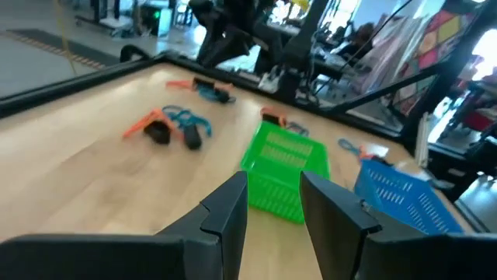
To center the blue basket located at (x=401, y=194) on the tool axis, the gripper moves 24 cm to the right and 17 cm down.
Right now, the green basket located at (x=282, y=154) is 31 cm from the gripper tips.
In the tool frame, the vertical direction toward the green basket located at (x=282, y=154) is down.
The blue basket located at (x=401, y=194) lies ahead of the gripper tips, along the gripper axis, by 26 cm.
